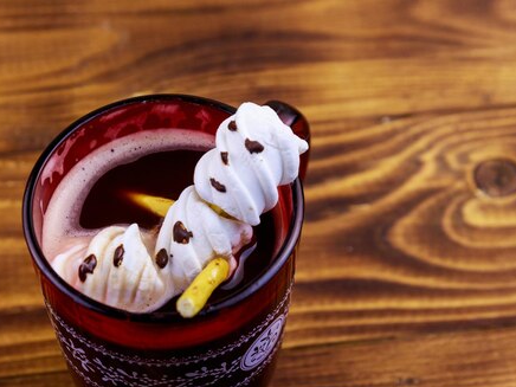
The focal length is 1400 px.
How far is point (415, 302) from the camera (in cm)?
55.1
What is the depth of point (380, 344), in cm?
54.0
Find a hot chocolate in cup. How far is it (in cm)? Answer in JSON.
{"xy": [161, 347], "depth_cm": 42.1}
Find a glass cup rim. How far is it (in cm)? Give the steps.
Location: (149, 316)
Opposite edges: (21, 202), (291, 252)
Size in pixels = sqrt((291 - 21)^2 + (252 - 202)^2) = 275 px
Real size: about 8.2 cm
Distance from the camera = focal length * real size / size in pixels = 1400 * 8.2 / 275 = 41.7 cm
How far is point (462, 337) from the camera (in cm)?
54.3
